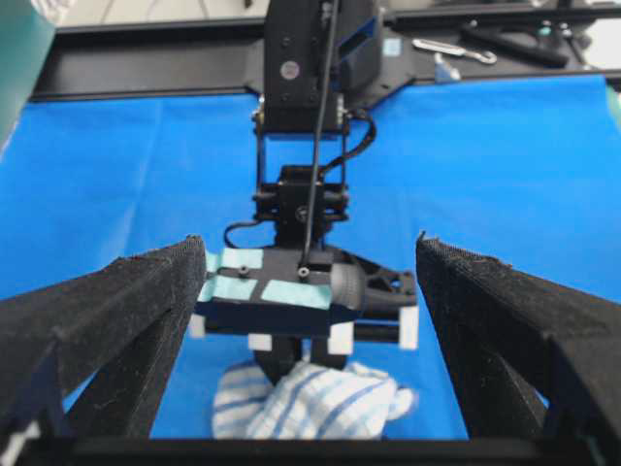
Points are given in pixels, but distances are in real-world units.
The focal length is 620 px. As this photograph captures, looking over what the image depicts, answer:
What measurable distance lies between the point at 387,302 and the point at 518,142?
0.382 m

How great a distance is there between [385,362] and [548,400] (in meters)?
0.397

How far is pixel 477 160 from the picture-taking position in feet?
2.102

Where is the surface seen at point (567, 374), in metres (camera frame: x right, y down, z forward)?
(0.038, 0.021, 0.087)

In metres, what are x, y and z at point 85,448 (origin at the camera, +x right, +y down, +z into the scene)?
(-0.031, 0.032, 0.090)

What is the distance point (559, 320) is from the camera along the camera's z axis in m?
0.097

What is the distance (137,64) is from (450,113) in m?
0.423

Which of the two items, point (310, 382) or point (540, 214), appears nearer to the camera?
point (310, 382)

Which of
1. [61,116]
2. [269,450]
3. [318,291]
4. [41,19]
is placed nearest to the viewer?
[269,450]

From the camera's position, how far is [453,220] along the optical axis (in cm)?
58.3

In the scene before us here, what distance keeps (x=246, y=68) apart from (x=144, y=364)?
2.220 ft

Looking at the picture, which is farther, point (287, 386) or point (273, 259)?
point (287, 386)

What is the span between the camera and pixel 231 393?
438 mm

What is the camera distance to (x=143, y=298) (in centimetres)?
12.3

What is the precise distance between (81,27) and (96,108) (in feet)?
0.702

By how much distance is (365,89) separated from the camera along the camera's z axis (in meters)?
0.717

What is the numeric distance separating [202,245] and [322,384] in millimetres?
272

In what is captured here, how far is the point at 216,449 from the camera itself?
3.06 inches

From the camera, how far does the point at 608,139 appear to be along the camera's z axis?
2.138 feet

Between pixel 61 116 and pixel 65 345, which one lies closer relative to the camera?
pixel 65 345

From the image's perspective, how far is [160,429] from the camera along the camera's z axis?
454 millimetres

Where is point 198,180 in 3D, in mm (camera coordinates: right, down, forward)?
(-106, -51, 646)

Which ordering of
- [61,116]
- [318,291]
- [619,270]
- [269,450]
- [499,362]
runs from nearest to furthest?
[269,450] < [499,362] < [318,291] < [619,270] < [61,116]
